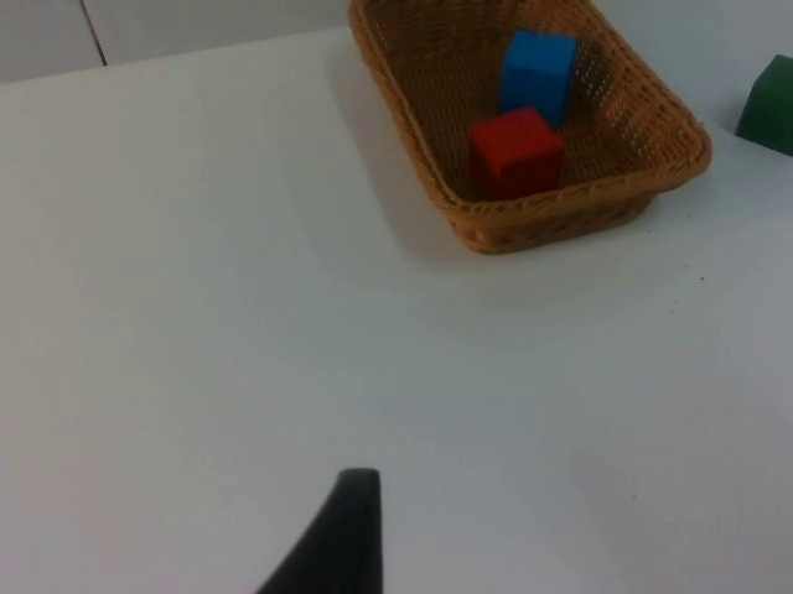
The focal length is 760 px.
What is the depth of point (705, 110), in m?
0.641
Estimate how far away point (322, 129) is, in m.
0.643
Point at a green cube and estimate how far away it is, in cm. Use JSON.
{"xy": [766, 120], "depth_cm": 59.3}
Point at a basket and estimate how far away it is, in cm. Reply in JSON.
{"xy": [434, 52], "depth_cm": 68.4}
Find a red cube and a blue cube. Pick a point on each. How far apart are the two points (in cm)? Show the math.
Red cube: at (516, 149), depth ≈ 52.2 cm
Blue cube: at (538, 64), depth ≈ 58.1 cm
Gap in the image plane ≈ 8.1 cm
Depth gap = 58.1 − 52.2 = 5.9 cm
Straight-line distance = √(gap in the image plane² + depth gap²) = √(8.1² + 5.9²) = 10.0 cm
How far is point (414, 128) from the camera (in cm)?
53.3
